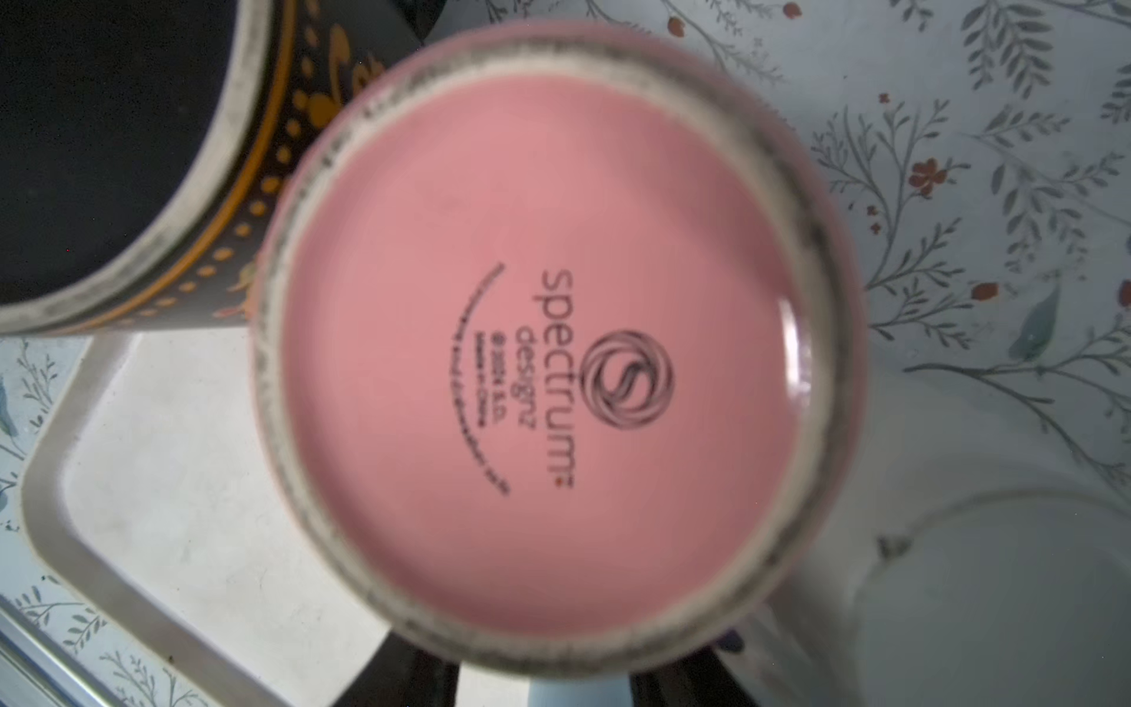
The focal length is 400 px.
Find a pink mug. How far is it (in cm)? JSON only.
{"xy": [559, 325], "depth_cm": 5.3}
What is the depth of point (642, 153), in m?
0.05
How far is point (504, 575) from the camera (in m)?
0.05
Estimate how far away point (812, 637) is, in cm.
6.5
